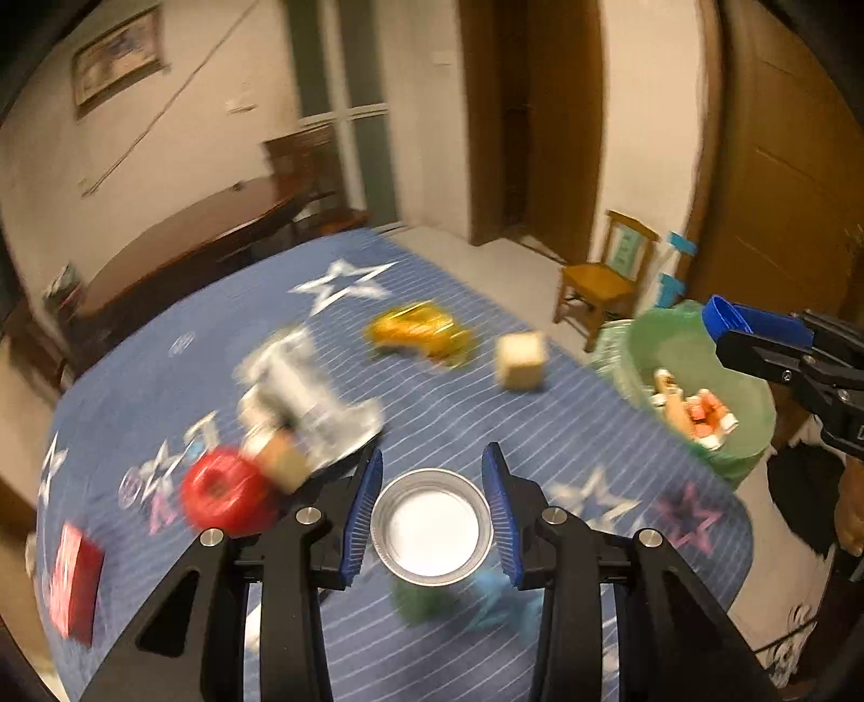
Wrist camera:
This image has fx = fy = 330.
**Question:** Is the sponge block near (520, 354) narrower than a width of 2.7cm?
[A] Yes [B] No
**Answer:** [B] No

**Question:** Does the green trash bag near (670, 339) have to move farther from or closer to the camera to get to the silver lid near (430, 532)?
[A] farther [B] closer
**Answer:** [B] closer

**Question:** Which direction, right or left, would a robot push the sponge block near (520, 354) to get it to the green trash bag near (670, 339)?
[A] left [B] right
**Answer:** [B] right

